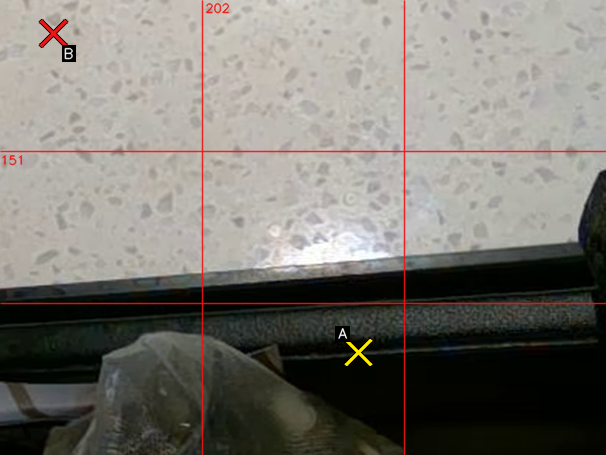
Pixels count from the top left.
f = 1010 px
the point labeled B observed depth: 26.6cm
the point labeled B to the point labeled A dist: 16.5cm
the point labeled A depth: 13.6cm
